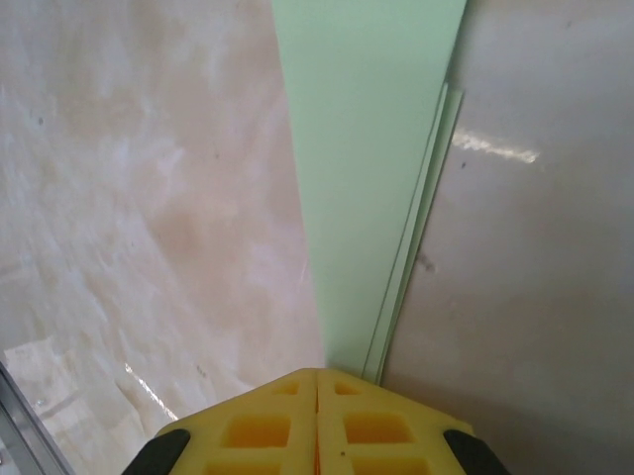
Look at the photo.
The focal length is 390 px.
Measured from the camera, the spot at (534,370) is 6.8 cm away.
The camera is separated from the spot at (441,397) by 7.8 cm.
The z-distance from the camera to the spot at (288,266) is 9.7 cm.
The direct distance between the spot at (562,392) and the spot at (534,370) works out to 0.5 cm.
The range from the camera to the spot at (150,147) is 12.4 cm.
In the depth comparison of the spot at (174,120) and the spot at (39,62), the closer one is the spot at (174,120).
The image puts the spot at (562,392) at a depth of 6.5 cm.
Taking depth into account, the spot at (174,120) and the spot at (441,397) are 10.2 cm apart.
